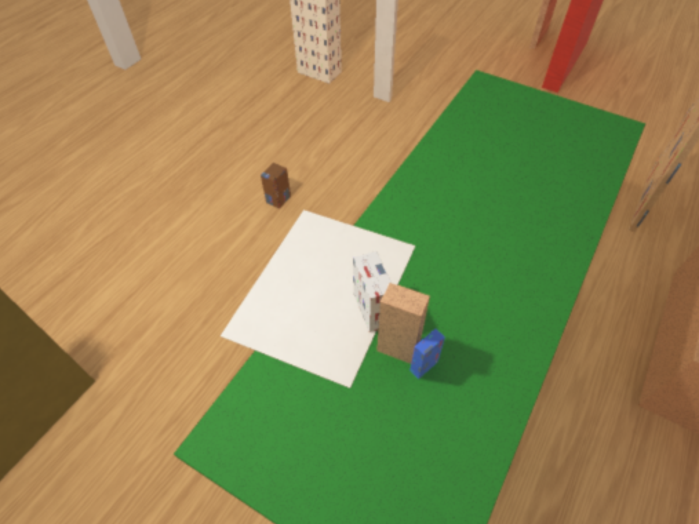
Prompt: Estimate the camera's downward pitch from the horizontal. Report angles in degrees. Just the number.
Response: 53

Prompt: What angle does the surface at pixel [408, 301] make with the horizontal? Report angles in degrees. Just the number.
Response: 0

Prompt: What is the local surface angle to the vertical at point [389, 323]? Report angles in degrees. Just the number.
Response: 0

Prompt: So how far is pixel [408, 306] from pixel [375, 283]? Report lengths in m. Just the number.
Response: 0.13

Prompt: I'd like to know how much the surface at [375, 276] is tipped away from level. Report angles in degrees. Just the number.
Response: 0

